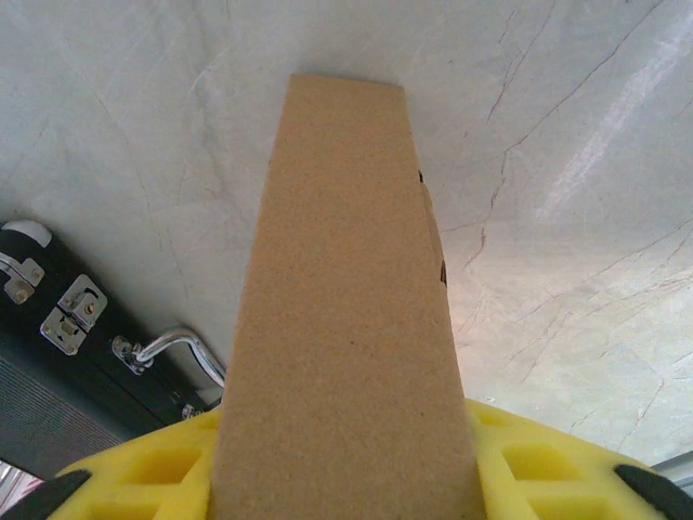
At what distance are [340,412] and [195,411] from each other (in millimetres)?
318

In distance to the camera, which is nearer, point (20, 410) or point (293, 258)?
point (293, 258)

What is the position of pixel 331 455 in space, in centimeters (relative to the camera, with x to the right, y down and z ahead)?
(-0.1, 2.9, 6.3)

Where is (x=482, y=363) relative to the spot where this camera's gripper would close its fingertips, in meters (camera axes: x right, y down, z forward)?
(0.089, 0.031, 0.180)

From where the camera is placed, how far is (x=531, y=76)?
0.14 metres

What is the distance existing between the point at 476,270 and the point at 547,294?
4.0cm

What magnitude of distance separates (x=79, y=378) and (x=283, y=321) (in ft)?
0.73

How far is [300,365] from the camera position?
0.238 ft

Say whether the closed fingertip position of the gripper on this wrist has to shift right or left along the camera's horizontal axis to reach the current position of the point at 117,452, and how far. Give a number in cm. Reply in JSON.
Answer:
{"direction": "left", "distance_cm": 3.8}

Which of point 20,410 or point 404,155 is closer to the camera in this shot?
point 404,155

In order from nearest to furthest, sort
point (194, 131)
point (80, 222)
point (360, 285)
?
point (360, 285), point (194, 131), point (80, 222)

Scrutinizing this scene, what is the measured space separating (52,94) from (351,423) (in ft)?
0.62

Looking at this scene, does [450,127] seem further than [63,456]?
No

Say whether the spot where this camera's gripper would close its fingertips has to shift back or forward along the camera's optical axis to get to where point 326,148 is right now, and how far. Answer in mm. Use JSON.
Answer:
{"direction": "forward", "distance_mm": 23}

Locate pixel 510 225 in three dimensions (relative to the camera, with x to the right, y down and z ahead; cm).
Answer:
(7.5, -1.6, 18.9)

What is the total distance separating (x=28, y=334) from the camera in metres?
0.21

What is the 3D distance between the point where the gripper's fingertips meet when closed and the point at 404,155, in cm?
7.1

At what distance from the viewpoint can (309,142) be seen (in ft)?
0.39

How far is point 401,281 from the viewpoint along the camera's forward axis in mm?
87

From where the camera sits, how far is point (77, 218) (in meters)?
0.23

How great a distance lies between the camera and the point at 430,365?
0.247 feet

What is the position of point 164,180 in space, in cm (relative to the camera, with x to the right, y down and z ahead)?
(-8.4, -3.8, 20.0)

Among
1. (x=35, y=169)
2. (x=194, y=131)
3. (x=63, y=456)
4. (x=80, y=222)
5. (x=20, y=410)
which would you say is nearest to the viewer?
(x=194, y=131)

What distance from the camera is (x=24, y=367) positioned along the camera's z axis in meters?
0.22

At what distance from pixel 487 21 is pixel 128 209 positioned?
18.4cm

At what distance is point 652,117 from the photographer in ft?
0.48

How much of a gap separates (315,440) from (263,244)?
0.04 m
